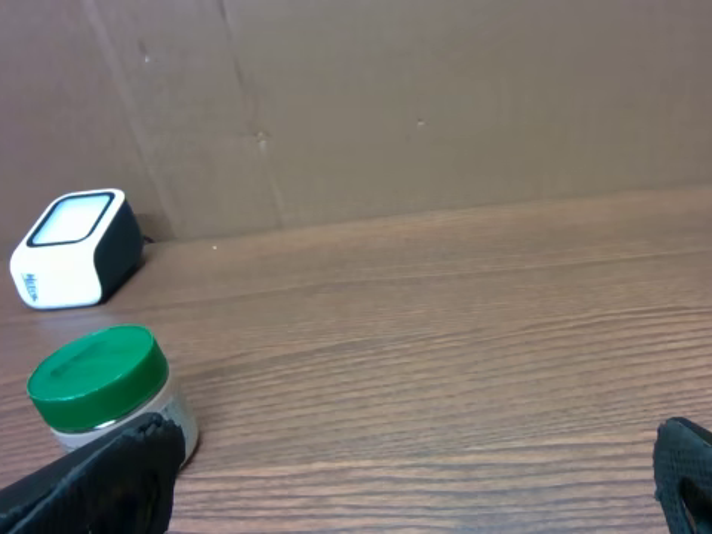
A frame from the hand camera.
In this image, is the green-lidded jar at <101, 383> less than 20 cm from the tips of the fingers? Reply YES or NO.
NO.
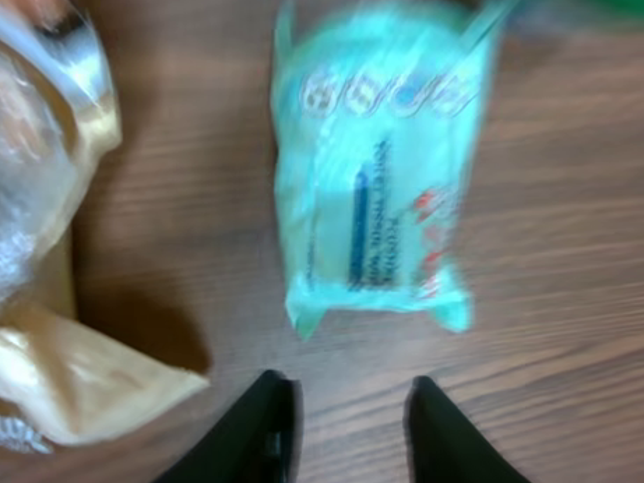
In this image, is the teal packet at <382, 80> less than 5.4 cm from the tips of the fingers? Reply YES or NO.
NO.
